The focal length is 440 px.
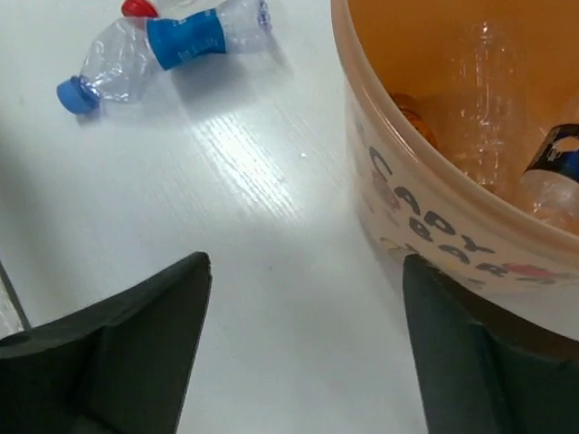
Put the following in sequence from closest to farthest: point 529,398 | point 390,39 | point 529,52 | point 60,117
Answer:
1. point 529,398
2. point 390,39
3. point 529,52
4. point 60,117

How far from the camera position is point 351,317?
1.201ft

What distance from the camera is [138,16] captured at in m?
0.420

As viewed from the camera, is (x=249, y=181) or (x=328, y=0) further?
(x=328, y=0)

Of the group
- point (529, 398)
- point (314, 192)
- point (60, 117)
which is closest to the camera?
point (529, 398)

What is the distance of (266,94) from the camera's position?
0.429 metres

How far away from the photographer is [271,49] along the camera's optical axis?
442 mm

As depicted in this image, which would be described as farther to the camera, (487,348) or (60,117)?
(60,117)

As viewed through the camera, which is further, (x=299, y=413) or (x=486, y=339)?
(x=299, y=413)

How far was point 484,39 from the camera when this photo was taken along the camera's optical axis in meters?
0.320

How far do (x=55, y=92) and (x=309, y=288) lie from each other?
32.5 cm

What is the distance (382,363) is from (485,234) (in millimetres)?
229

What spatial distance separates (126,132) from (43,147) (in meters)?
0.083

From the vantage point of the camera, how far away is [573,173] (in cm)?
26.6

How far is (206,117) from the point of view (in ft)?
1.409

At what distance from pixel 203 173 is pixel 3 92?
0.234m

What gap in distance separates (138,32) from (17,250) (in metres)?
0.225

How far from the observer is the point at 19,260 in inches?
16.19

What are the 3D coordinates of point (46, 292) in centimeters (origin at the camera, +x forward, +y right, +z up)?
(40.1, -21.3, -6.7)

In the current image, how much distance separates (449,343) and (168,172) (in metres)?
0.362

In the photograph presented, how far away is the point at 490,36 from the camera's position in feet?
1.039

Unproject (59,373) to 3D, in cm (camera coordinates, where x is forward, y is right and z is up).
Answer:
(7.0, -3.5, -2.4)

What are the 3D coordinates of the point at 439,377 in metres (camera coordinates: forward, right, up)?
(0.104, 0.036, -0.039)
